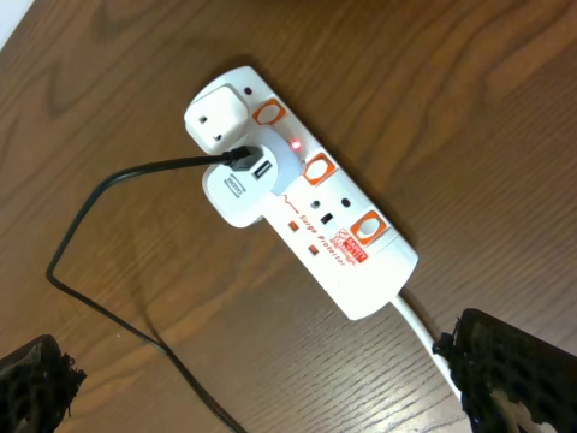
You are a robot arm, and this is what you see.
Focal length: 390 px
1. Sighting down the gripper, is the socket located at <309, 199> within 2.4 centimetres of that line?
No.
2. How far must the arm move sideways so the gripper is aligned with the small red light located at <295, 146>, in cm? Tell me briefly.
Maybe 3.4 centimetres to the right.
3. Verify: TCP axis passes within 4 centimetres of the white adapter located at <239, 187>.
Yes.
4. How far must you still advance to be level with the white adapter located at <239, 187>, in cm? Tell me briefly.
Close to 17.4 centimetres.
